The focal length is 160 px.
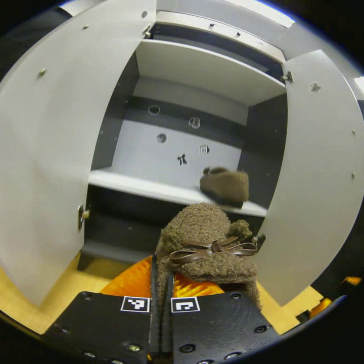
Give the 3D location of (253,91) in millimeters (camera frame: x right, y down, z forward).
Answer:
(262, -362, 452)

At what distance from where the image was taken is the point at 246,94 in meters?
0.493

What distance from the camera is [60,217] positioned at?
0.645 ft

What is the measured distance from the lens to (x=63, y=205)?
0.204 meters

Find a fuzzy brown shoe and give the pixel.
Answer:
(206, 242)

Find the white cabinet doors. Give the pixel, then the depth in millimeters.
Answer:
[47, 147], 130 millimeters

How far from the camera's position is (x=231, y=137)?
60.2 cm

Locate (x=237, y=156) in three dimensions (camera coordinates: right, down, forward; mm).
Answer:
(226, -117, 623)

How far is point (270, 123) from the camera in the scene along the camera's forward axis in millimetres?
448

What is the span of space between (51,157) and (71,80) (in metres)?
0.110

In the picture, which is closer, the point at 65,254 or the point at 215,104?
the point at 65,254

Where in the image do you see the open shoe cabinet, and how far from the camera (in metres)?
[198,70], 0.411 metres

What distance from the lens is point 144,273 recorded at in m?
0.098

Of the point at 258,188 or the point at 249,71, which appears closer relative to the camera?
the point at 249,71

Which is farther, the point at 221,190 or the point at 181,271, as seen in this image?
the point at 221,190

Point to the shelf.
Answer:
[168, 189]

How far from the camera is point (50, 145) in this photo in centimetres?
13.6

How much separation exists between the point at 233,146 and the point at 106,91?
0.511 m

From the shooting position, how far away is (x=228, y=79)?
0.423 meters

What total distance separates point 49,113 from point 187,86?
1.867ft

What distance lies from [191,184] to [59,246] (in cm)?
51.3
